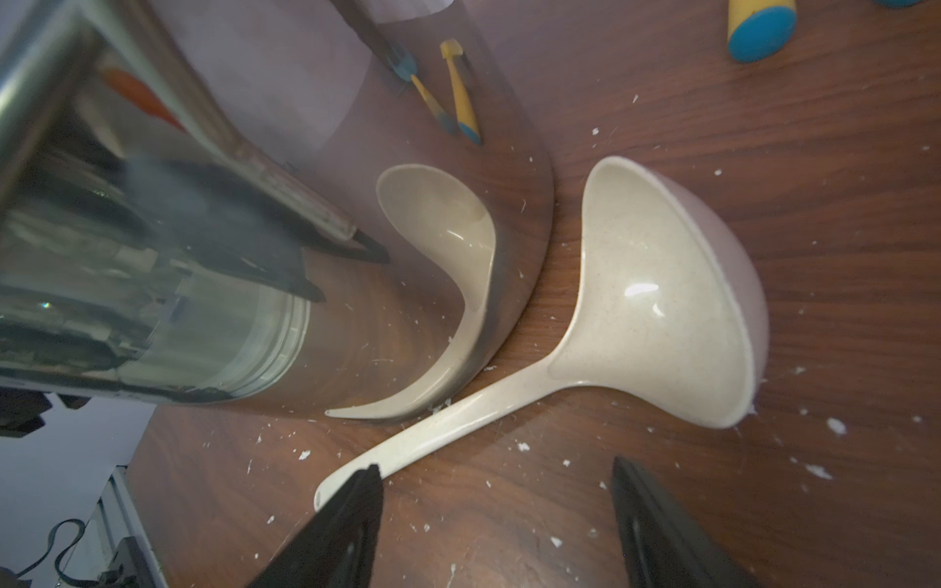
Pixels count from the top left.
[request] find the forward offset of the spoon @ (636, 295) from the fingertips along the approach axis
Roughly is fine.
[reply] That'd be 0.06m.
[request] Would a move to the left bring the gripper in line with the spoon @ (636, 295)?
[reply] no
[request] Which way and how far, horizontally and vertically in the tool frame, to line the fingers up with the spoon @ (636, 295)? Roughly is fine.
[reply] The gripper should go 0.06m to the right and 0.03m up.
